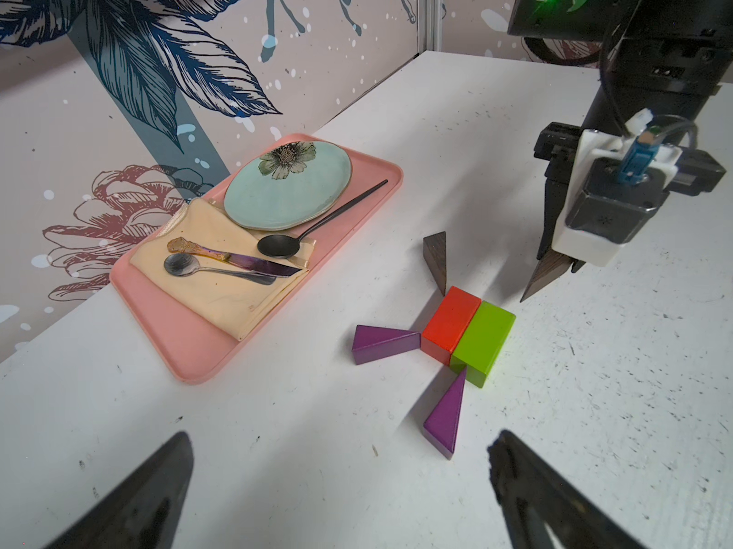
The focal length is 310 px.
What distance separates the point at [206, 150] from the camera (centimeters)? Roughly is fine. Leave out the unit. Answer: 48
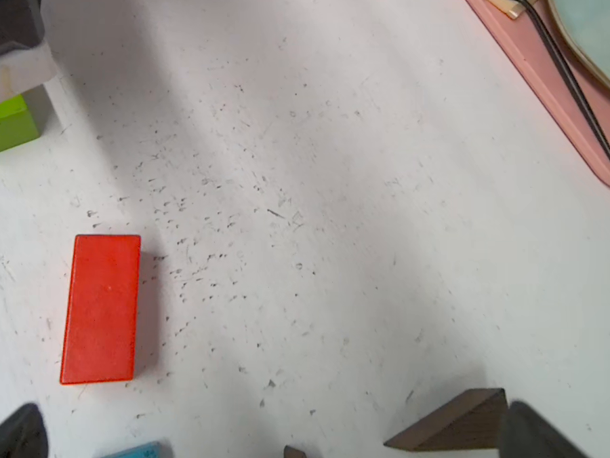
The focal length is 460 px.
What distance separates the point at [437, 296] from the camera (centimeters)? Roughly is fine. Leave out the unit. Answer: 30
